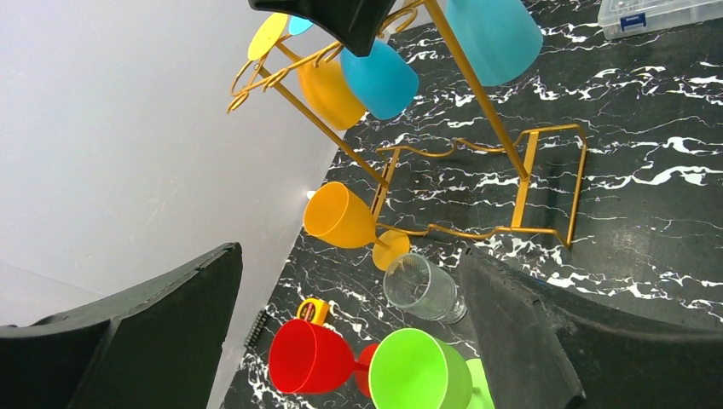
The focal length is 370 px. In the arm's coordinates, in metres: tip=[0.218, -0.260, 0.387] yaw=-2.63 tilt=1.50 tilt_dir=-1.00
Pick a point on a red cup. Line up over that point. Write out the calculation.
Red cup: pixel (320, 358)
Going straight down, the gripper lands at: (563, 380)
Offset right in the picture ~ -0.212 m
Offset up in the picture ~ 0.025 m
Picture right, in the arm's axes = (cos(yaw), sin(yaw)) = (cos(-2.63), sin(-2.63)) = (-0.872, -0.490)
Picture up, in the arm's axes = (-sin(yaw), cos(yaw)) = (0.490, -0.872)
Move = offset right * picture right + offset up * picture up = -0.212 * (-0.872, -0.490) + 0.025 * (0.490, -0.872) = (0.197, 0.082) m
New position = tip + move = (0.218, -0.260) + (0.197, 0.082) = (0.415, -0.178) m
Distance to move = sqrt(0.197**2 + 0.082**2) = 0.213 m
Lined up already (within 0.02 m)? 0.213 >= 0.02, so no
